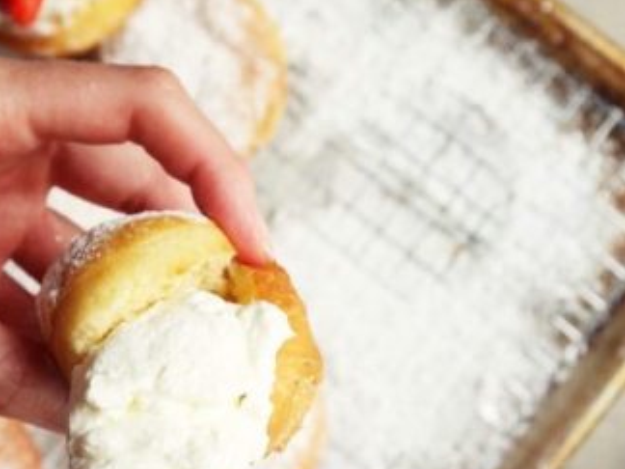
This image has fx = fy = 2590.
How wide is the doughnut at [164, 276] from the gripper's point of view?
approx. 7.5 centimeters
